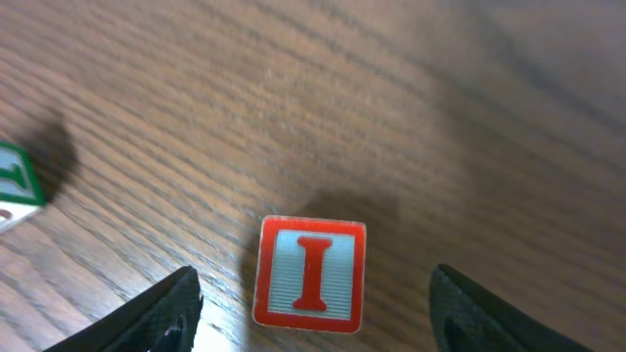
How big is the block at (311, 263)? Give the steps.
Actual size ≈ 3.0 cm
Edges: (306, 328), (315, 219)
Apparent size = sqrt((315 - 306)^2 + (328 - 219)^2) = 109 px
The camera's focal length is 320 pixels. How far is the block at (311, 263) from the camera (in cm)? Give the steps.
Depth = focal length * actual size / apparent size = 320 * 3.0 / 109 = 8.8 cm
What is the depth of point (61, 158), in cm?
13.2
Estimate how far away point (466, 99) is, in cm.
12.9
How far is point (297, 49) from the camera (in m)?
0.137
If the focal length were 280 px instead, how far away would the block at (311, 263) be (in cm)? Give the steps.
Depth = focal length * actual size / apparent size = 280 * 3.0 / 109 = 7.7 cm
